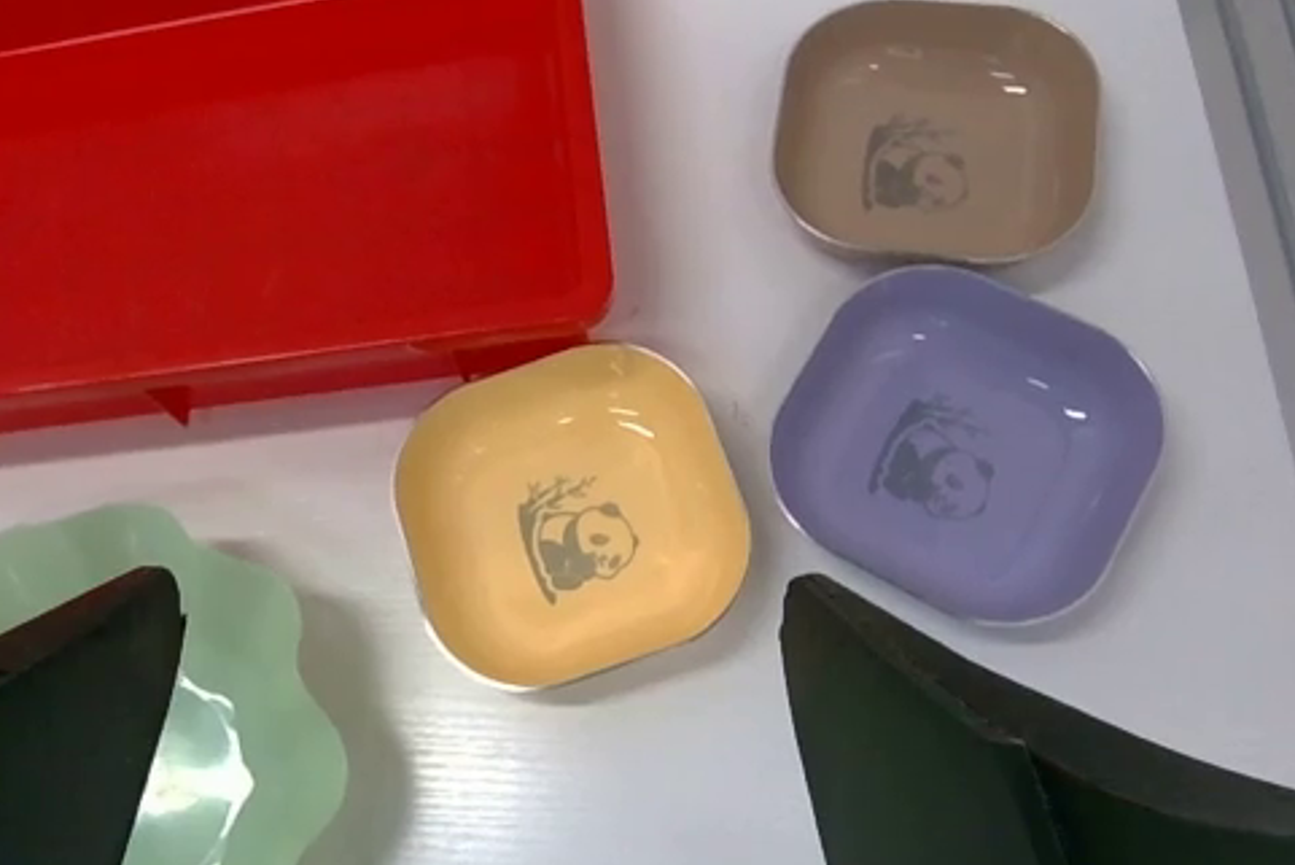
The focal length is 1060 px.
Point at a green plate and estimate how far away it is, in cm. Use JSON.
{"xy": [243, 790], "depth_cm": 46.5}
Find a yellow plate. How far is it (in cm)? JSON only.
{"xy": [574, 521], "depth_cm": 48.5}
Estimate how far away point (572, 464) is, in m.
0.493
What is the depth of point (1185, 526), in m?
0.444
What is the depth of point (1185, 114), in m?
0.508
